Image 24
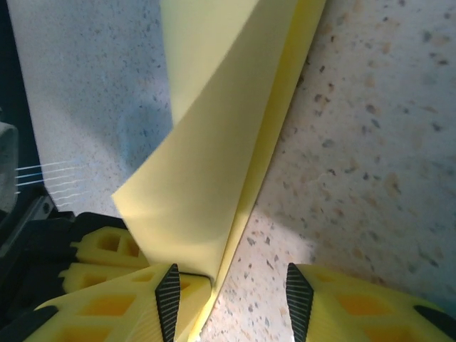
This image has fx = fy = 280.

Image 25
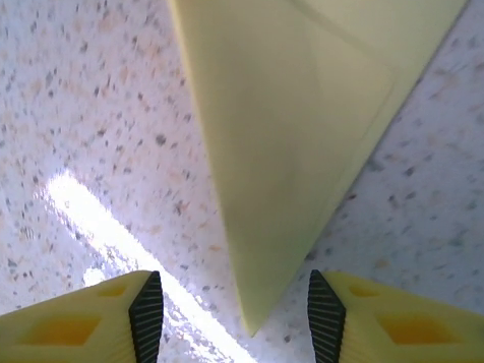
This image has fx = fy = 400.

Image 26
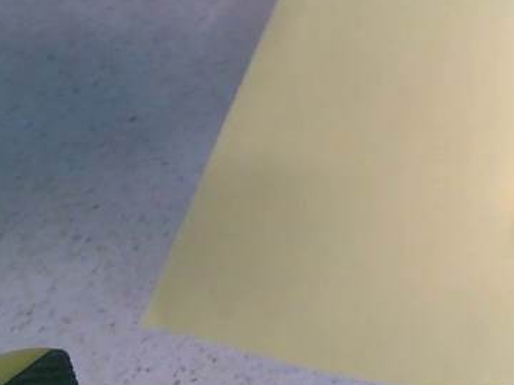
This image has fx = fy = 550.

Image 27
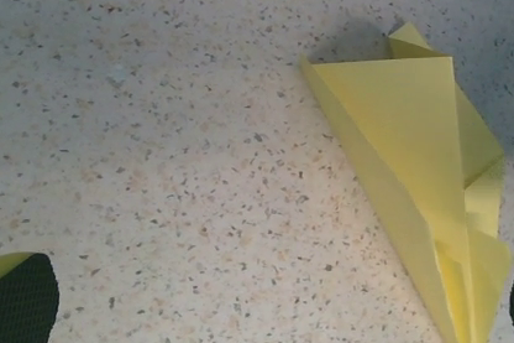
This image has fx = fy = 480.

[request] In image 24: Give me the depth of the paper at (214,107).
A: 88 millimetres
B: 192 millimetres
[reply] A
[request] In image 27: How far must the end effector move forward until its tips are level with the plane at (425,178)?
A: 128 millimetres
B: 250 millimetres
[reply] A
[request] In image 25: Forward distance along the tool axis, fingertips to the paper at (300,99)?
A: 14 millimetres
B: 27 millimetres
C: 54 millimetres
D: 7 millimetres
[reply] C
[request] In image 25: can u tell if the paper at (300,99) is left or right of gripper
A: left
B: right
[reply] B
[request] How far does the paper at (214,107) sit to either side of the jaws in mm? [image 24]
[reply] left 6 millimetres
